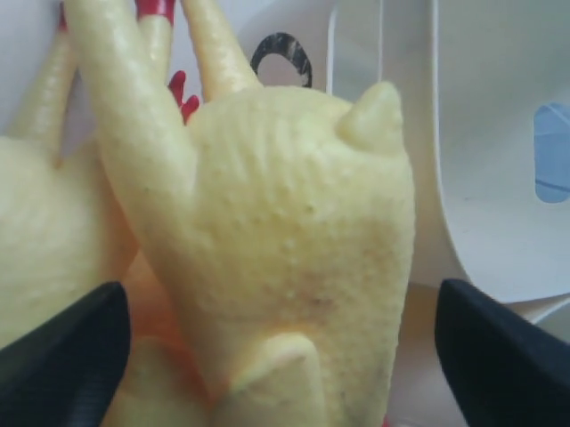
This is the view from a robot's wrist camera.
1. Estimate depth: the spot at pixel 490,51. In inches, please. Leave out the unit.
12.6
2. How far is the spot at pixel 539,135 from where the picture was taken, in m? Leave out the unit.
0.342
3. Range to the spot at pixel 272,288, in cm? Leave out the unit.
10.8
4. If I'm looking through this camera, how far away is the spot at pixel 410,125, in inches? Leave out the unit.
6.2
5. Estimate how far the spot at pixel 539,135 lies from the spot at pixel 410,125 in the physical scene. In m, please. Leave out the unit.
0.241
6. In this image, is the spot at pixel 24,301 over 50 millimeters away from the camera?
yep
